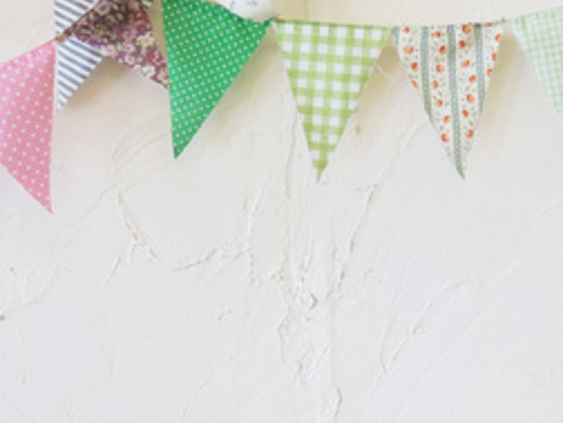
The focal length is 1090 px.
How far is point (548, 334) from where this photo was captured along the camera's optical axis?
3.96ft

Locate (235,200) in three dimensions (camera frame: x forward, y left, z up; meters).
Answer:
(1.25, 0.05, 0.01)

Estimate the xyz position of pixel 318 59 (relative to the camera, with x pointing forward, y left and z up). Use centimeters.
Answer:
(119, -4, 16)

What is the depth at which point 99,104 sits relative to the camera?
1.27 metres

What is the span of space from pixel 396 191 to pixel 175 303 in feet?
0.92

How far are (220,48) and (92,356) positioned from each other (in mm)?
374

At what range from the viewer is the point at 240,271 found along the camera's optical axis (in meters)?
1.25

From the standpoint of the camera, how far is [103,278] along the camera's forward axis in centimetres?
126

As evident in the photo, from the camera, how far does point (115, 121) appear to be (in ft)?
4.16

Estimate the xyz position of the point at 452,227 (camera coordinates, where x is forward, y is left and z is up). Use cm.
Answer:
(123, -19, -2)

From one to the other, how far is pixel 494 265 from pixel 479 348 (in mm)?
95

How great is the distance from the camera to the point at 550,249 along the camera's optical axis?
121 cm

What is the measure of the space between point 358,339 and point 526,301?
0.19 m

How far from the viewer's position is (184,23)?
1.21 m

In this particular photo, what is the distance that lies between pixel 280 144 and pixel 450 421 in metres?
0.37

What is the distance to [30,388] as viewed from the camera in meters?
1.26

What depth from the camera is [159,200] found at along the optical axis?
1259mm

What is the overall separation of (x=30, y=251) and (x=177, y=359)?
204 millimetres
